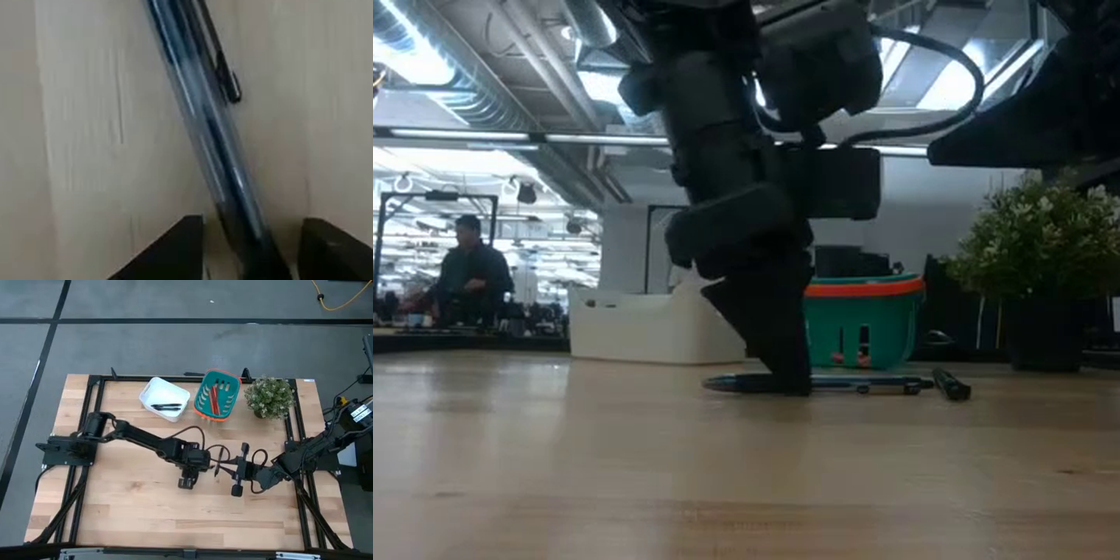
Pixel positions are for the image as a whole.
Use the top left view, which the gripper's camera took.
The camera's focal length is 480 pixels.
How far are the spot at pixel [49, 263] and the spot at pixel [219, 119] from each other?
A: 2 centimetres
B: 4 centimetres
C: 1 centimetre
B
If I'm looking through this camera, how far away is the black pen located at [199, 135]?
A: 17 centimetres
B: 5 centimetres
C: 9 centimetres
C
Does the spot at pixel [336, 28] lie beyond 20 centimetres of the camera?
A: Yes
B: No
B
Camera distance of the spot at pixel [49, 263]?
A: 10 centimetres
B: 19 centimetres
A
